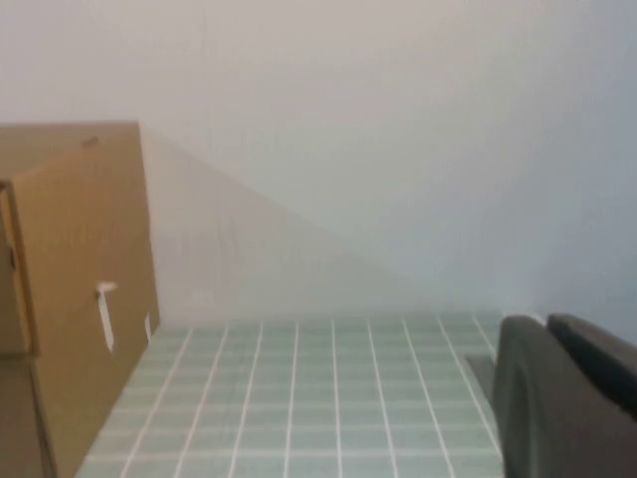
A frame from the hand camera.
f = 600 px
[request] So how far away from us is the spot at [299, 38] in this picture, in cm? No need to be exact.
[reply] 71 centimetres
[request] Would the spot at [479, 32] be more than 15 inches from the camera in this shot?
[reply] yes
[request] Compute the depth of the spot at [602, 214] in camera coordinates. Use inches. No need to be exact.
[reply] 32 inches
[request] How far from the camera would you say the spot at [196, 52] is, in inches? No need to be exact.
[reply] 28 inches
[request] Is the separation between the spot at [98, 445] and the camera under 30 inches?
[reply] yes
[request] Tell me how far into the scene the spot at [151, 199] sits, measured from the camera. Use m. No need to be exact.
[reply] 0.80 metres
